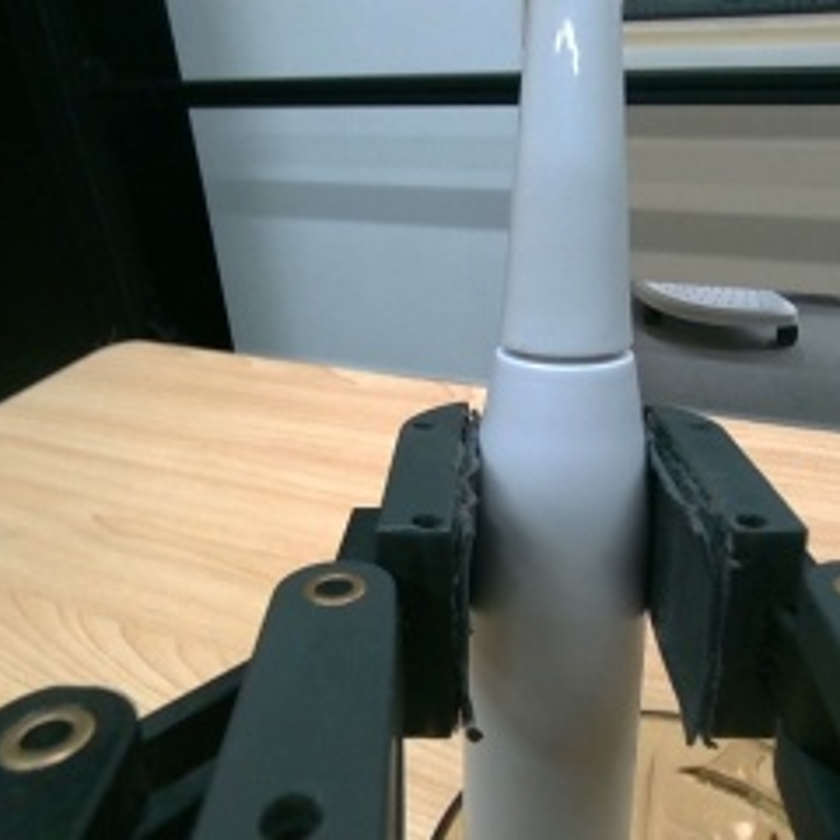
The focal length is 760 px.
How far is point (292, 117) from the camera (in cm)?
143.1
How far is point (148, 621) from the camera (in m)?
0.314
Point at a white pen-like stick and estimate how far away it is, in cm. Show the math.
Position in the image: (558, 558)
Edges: (484, 418), (638, 423)
Apparent size = √((638 − 484)² + (423 − 418)²) = 154 px
Actual size ≈ 1.9 cm
Depth = focal length × actual size / apparent size = 760 × 1.9 / 154 = 9.4 cm
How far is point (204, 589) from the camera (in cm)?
32.9
